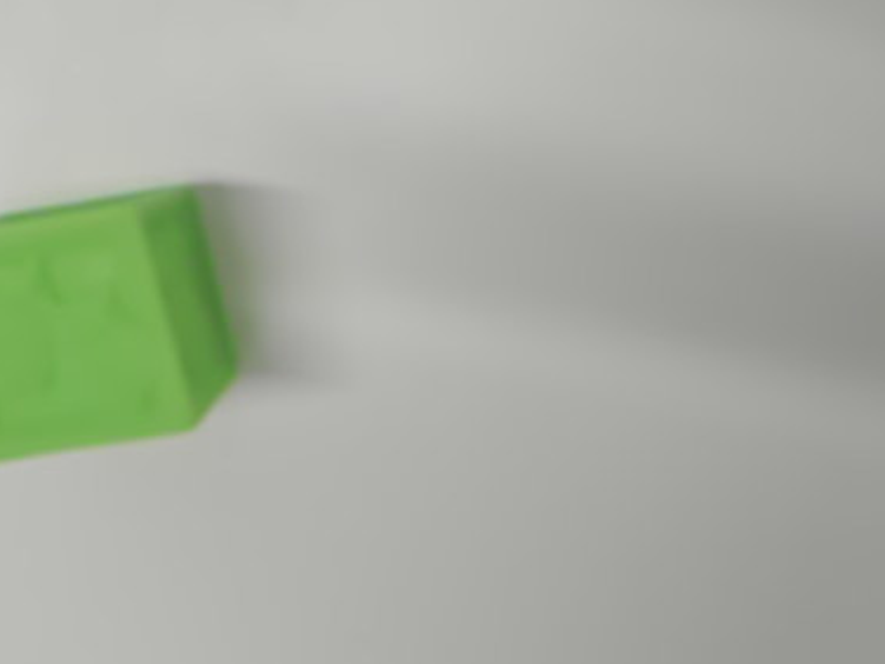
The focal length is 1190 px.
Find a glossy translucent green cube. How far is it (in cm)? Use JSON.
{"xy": [81, 330], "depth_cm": 28.1}
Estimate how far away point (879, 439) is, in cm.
33.8
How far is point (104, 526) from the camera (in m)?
0.35
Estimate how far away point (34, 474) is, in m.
0.34
